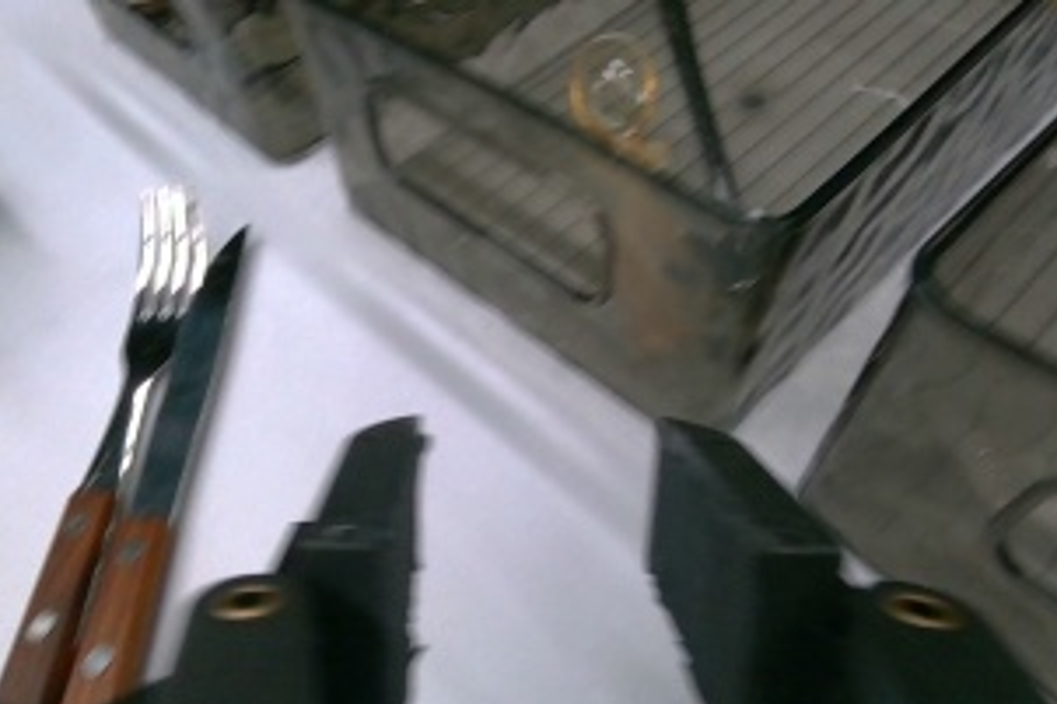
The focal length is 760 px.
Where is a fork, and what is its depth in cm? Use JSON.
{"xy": [169, 236], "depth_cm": 26.4}
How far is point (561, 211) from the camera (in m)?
0.247
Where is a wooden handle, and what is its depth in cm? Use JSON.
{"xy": [120, 621], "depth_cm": 17.6}
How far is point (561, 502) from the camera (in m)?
0.191
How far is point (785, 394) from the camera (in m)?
0.200
